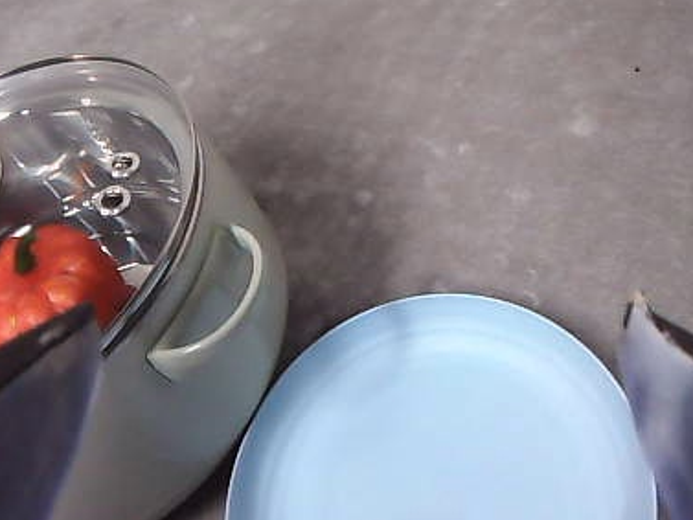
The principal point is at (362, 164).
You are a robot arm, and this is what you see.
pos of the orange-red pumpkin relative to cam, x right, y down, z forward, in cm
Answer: (-16.4, 6.0, 42.0)
